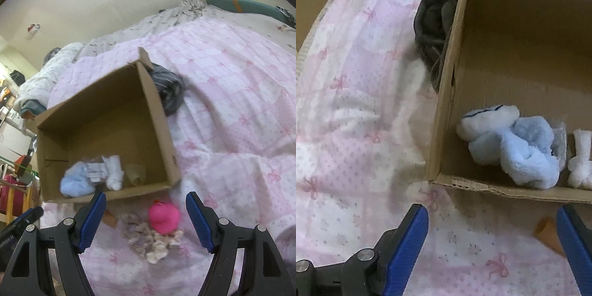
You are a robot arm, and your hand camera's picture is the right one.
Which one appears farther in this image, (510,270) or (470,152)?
(470,152)

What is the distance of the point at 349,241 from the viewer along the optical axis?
0.20 metres

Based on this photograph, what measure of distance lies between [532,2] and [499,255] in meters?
0.24

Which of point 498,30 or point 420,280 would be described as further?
point 498,30

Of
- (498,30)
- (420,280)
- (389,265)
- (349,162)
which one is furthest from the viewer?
(498,30)

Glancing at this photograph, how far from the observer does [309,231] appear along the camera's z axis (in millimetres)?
199

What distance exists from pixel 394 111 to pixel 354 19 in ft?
0.56

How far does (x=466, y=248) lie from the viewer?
20.0 cm

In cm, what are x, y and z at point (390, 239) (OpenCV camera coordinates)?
(-2.4, 3.7, 9.2)

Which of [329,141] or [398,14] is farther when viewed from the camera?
[398,14]

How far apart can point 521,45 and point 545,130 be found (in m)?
0.12

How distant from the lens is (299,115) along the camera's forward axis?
0.899ft

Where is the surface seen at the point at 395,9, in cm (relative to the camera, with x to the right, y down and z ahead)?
(-8.9, -22.4, 33.8)

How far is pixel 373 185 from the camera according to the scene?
21.6 centimetres

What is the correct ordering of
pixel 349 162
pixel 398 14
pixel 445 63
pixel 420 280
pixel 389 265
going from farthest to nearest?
pixel 398 14, pixel 349 162, pixel 420 280, pixel 445 63, pixel 389 265

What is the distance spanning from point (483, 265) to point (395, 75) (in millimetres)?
237

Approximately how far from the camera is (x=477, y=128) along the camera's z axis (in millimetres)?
210

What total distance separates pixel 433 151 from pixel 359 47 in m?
0.22

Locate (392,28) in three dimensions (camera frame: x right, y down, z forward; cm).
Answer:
(-8.5, -17.7, 32.0)

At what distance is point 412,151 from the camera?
0.796 feet

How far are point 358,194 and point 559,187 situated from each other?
192 mm

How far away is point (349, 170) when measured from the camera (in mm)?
220

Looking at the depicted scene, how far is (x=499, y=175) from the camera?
0.734 ft
